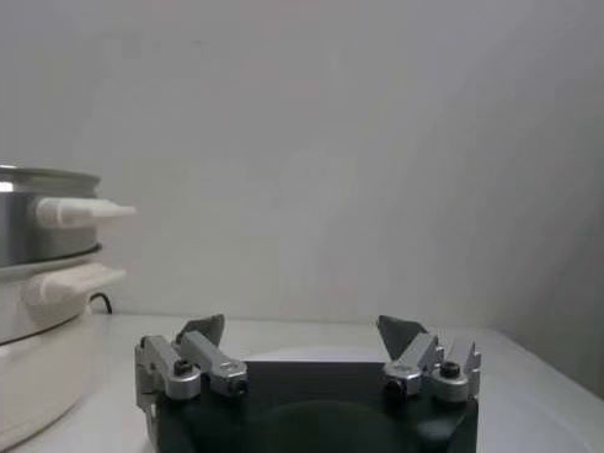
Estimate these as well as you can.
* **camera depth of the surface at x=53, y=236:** 31 cm
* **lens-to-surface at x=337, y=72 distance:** 63 cm
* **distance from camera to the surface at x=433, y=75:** 63 cm
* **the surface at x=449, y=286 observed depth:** 66 cm
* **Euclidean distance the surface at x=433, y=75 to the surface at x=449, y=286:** 33 cm
